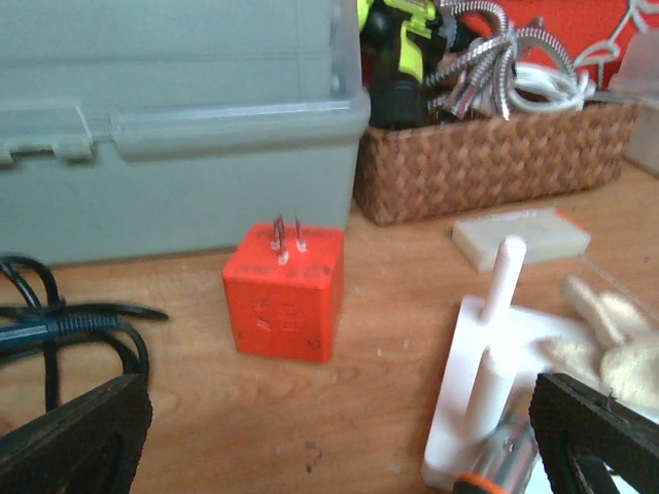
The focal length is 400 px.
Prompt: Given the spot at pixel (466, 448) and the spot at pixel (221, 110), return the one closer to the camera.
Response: spot at pixel (466, 448)

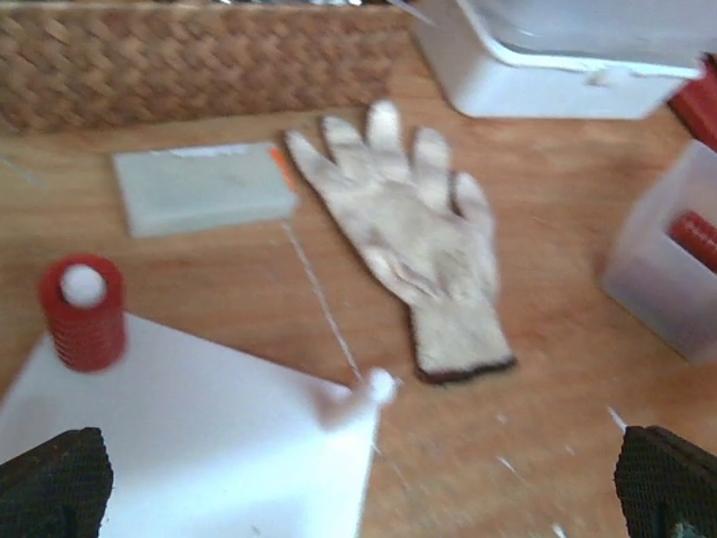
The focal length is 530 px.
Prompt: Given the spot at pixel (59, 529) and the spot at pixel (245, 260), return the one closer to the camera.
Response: spot at pixel (59, 529)

